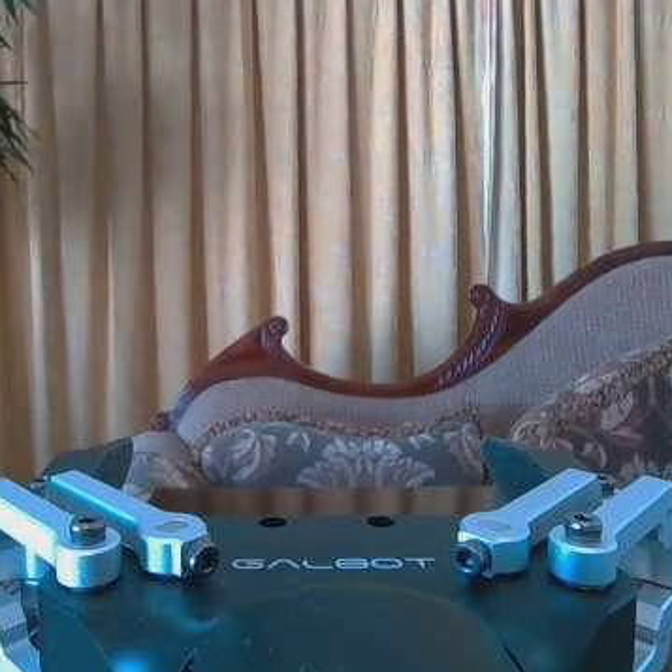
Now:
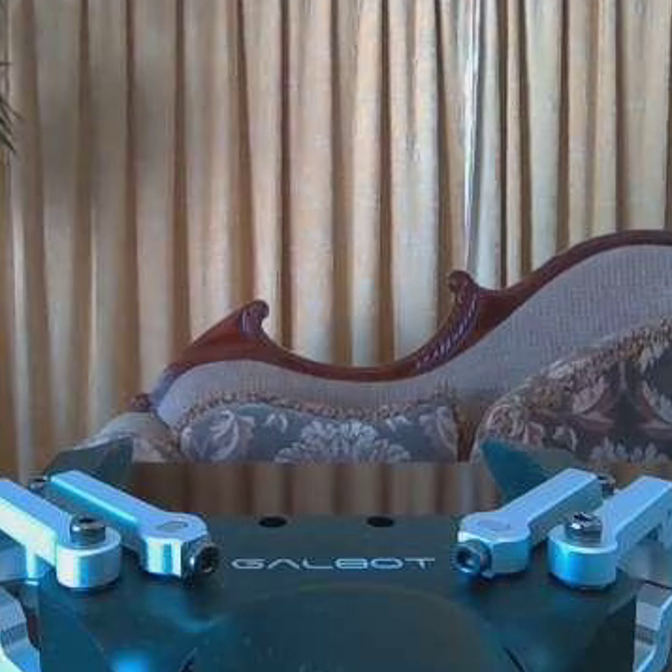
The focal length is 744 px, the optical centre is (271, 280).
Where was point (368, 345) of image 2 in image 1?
[388, 361]
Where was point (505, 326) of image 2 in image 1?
[528, 341]
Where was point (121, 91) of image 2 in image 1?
[137, 107]
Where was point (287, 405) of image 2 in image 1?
[308, 423]
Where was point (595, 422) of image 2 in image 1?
[625, 438]
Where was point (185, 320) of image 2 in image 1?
[203, 337]
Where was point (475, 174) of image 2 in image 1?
[494, 185]
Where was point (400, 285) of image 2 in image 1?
[419, 299]
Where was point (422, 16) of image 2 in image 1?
[438, 27]
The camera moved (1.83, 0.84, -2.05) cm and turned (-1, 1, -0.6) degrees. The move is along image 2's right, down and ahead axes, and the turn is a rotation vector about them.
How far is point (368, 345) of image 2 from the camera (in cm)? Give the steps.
Same point in image 1: (388, 361)
Lens distortion: small
Without the rotation = (388, 361) rotated by (1, -1, 0.6) degrees = (374, 349)
Shift in x = 374 - 368 = 6 px, too small to triangulate
Depth ≈ 257.9 cm
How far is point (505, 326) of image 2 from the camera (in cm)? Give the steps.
Same point in image 1: (528, 341)
Lens distortion: small
Without the rotation = (528, 341) rotated by (1, -1, 0.6) degrees = (513, 330)
Shift in x = 513 - 505 = 8 px, too small to triangulate
Depth ≈ 201.6 cm
